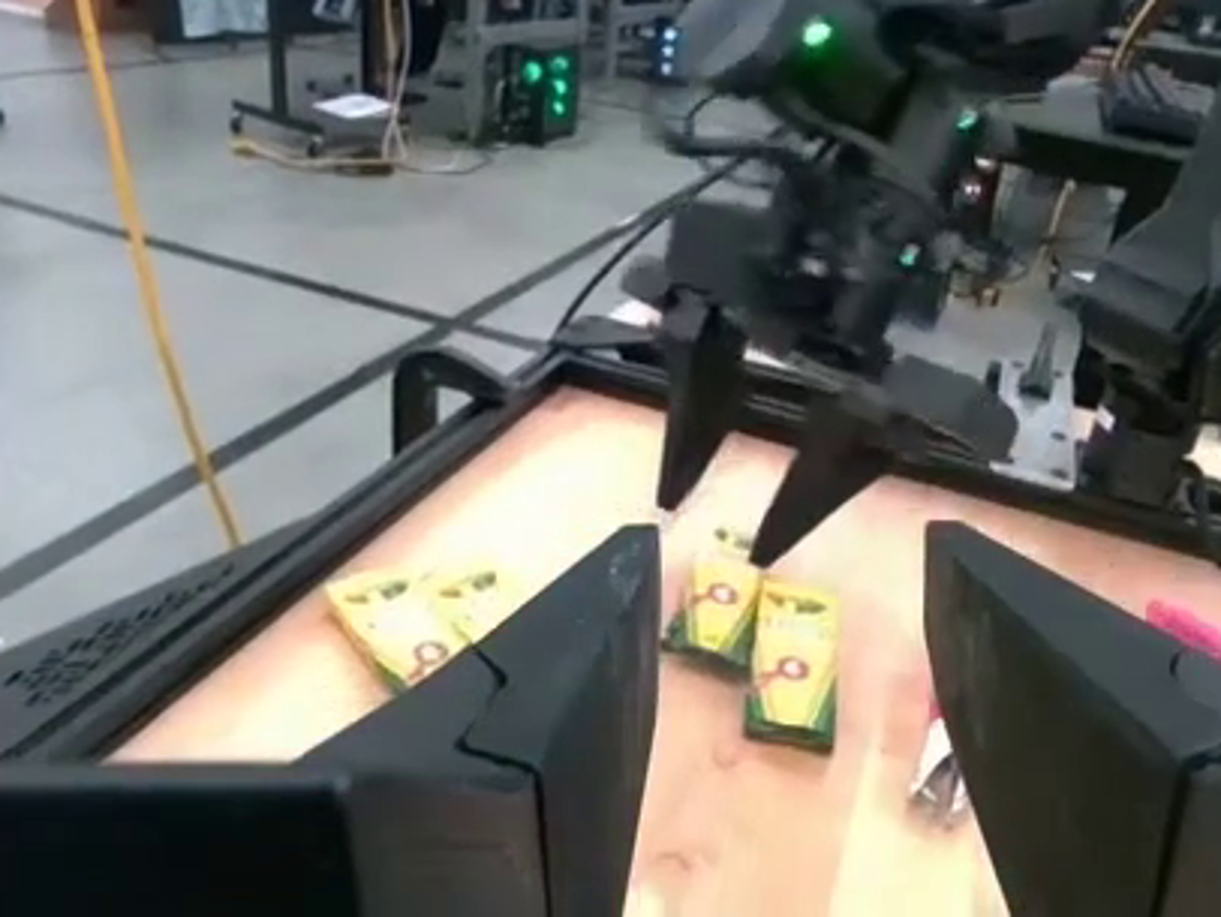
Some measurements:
The thin yellow-and-green crayon box seen at <798, 611> is roughly four centimetres across.
From the viewpoint of this photo, the yellow crayon pack seen at <404, 635> is forty centimetres away.
Along the camera's viewing axis, the thin yellow-and-green crayon box seen at <798, 611> is forty-six centimetres out.
